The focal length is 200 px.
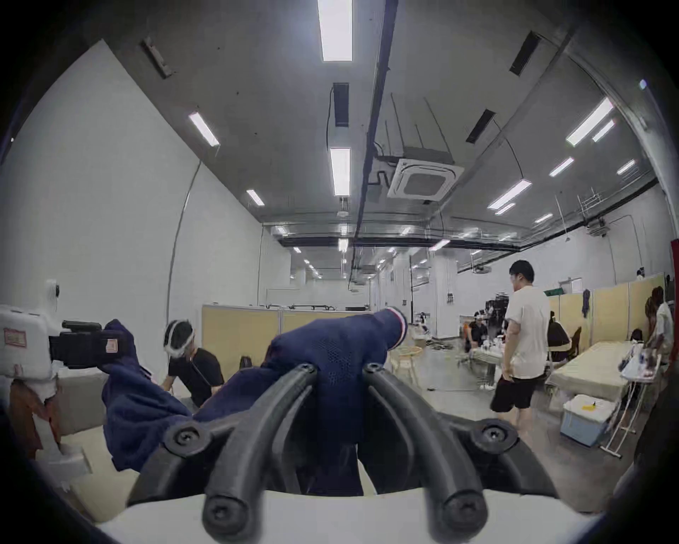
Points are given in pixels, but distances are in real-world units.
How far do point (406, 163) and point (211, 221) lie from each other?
2757 millimetres

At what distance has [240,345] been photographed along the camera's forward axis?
1981 mm

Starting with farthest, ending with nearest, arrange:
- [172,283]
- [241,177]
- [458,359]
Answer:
1. [241,177]
2. [458,359]
3. [172,283]

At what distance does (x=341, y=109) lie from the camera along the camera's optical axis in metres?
3.350

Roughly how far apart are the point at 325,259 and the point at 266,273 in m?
3.715

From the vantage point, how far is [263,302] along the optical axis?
412.0cm

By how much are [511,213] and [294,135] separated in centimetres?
892.6

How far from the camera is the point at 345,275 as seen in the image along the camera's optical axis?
7.821m

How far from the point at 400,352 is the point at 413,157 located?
3047 millimetres

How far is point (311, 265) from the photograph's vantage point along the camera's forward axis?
25.564 ft

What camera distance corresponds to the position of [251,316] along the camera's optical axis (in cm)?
207.5

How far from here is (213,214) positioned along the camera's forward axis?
90.59 inches

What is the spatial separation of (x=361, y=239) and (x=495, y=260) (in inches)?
258.23

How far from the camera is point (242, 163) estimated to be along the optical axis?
15.936 feet

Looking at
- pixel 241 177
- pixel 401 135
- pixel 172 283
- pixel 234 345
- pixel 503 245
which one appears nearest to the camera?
pixel 172 283

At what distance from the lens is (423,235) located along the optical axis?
7.322 meters

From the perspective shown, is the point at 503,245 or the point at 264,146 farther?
the point at 503,245

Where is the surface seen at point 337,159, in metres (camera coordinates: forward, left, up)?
(2.569, 0.027, 1.592)

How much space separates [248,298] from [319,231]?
4439 millimetres

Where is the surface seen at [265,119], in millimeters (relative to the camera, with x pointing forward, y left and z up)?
(3451, 1640, 3394)

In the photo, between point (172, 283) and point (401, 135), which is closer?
point (172, 283)

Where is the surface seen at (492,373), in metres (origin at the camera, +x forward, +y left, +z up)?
(2.747, -2.858, -1.898)

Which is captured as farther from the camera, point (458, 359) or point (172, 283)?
point (458, 359)
